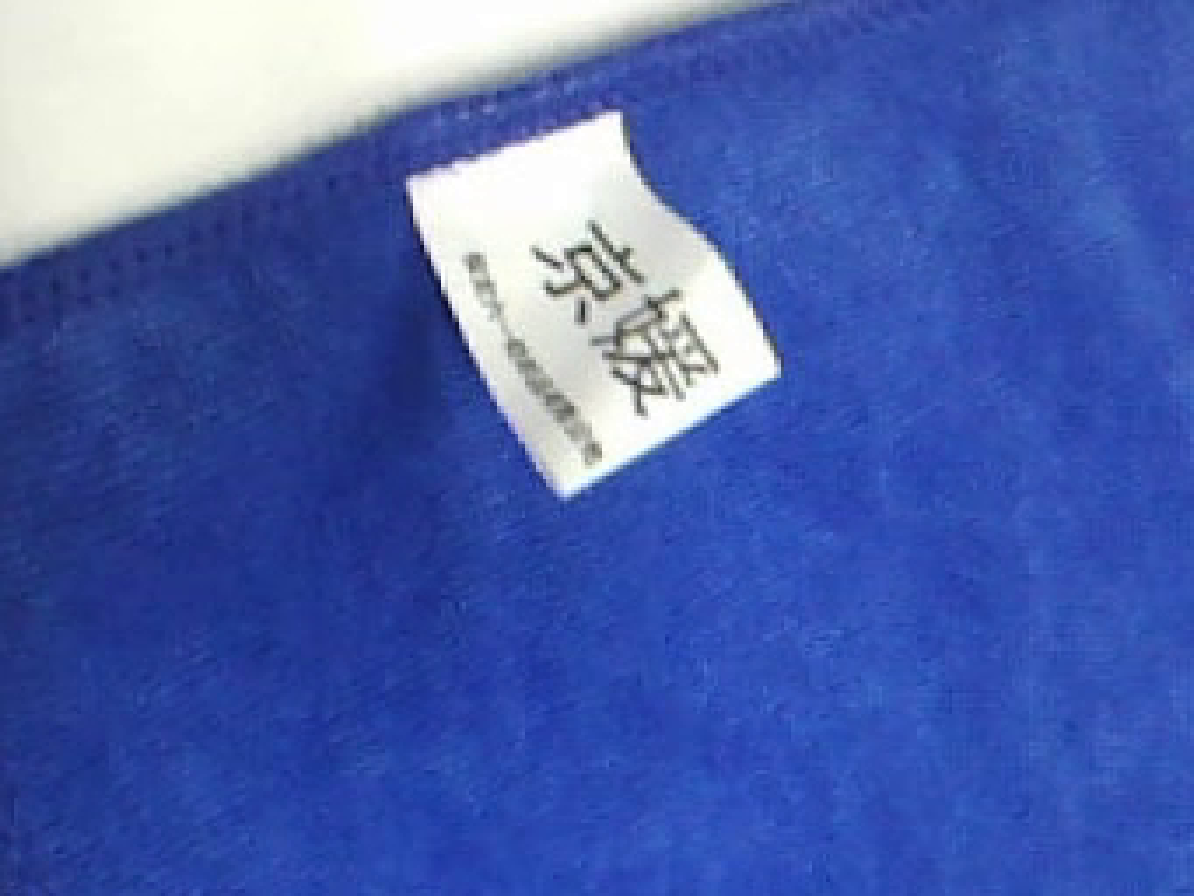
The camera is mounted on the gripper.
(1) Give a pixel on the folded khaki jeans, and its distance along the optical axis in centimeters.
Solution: I'd need a view that shows the folded khaki jeans, and this one doesn't.
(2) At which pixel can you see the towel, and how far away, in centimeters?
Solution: column 772, row 785, 20.4 cm
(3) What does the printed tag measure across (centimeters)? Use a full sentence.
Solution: The width of the printed tag is 2.5 cm.
